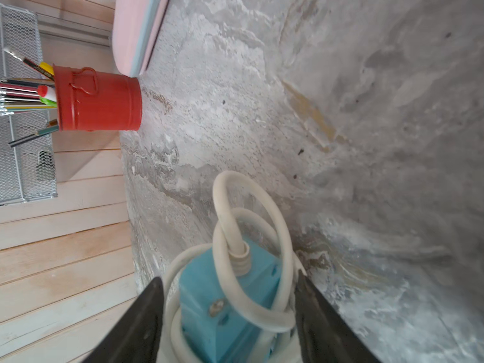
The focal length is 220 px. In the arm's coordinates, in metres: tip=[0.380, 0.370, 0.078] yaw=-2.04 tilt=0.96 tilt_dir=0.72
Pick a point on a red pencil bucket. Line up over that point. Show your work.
Red pencil bucket: at (99, 98)
Going straight down, the gripper lands at: (248, 280)
Error right in the picture ≈ -0.330 m
Error up in the picture ≈ 0.107 m
Picture right, in the arm's axes = (cos(yaw), sin(yaw)) = (cos(-2.04), sin(-2.04)) = (-0.452, -0.892)
Picture up, in the arm's axes = (-sin(yaw), cos(yaw)) = (0.892, -0.452)
Move = error right × picture right + error up × picture up = -0.330 × (-0.452, -0.892) + 0.107 × (0.892, -0.452) = (0.245, 0.246) m
Target = tip + move = (0.380, 0.370) + (0.245, 0.246) = (0.625, 0.616) m
Distance to move = √(0.245² + 0.246²) = 0.347 m
Lined up before moving (within 0.02 m)? 0.347 ≥ 0.02, so no
